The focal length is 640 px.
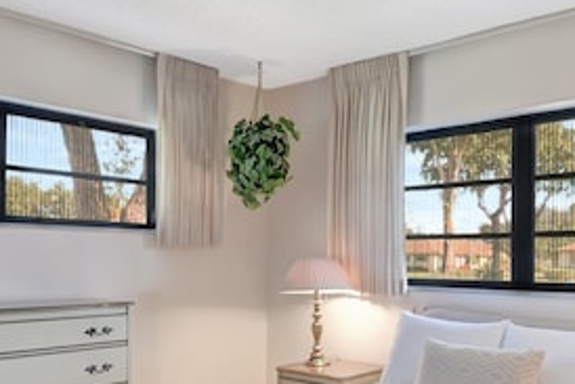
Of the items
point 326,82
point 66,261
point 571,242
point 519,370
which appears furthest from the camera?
point 326,82

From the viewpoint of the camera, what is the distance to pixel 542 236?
3.37 metres

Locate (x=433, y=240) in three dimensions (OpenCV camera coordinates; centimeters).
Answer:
(93, 31, 394)

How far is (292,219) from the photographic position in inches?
187

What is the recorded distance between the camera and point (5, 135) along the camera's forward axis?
3829mm

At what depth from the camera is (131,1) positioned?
3.49 meters

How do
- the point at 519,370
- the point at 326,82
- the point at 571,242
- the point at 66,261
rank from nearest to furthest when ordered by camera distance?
1. the point at 519,370
2. the point at 571,242
3. the point at 66,261
4. the point at 326,82

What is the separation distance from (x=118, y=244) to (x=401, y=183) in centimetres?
178

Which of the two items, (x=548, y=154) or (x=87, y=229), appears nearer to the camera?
(x=548, y=154)

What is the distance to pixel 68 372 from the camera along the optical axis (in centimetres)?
335

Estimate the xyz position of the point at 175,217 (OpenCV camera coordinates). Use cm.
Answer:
(-69, 18, 429)

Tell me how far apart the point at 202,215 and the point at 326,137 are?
1.00m

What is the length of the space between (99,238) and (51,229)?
28cm

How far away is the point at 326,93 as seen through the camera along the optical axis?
4610 mm

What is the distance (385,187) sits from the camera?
13.2 ft

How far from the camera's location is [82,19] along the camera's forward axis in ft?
12.5

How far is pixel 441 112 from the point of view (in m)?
3.85

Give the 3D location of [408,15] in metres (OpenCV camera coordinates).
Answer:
(0.65, -0.93, 3.44)

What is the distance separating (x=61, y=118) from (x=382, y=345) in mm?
2358

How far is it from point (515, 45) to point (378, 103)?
0.95 metres

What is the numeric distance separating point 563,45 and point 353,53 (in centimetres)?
133

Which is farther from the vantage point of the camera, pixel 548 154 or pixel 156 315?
pixel 156 315

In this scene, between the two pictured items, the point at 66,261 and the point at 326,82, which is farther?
the point at 326,82
